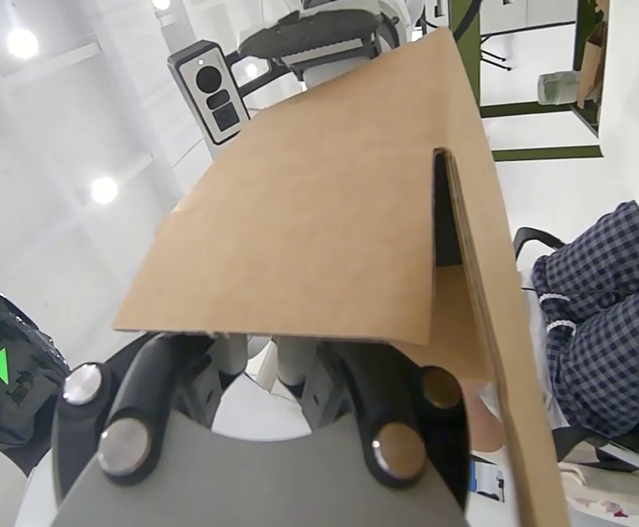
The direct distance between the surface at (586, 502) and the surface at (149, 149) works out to 15.1 ft.
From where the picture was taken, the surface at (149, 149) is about 13.5 ft away.
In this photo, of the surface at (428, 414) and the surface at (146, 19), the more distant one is the surface at (146, 19).
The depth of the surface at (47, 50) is 10.4 ft.
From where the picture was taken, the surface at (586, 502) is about 3.0 ft away.
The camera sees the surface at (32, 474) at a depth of 1.3 ft.
